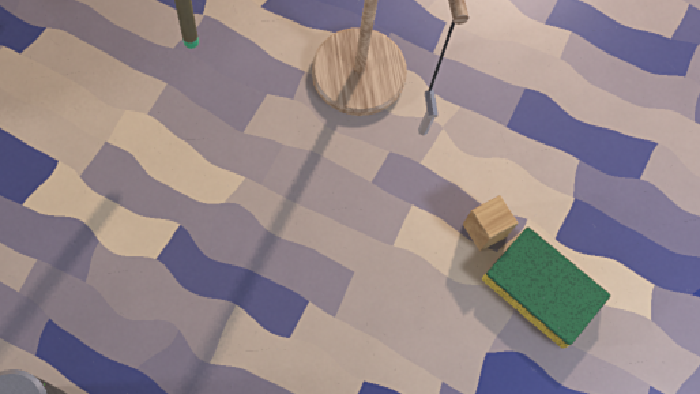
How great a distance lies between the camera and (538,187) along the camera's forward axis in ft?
3.130

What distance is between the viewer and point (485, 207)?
2.924 ft

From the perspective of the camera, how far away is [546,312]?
2.896 feet

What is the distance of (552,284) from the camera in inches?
35.14

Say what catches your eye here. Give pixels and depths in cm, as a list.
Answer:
- block (489, 222): 88.6 cm

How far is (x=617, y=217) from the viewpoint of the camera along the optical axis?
3.114 feet

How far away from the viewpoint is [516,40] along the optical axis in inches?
39.81
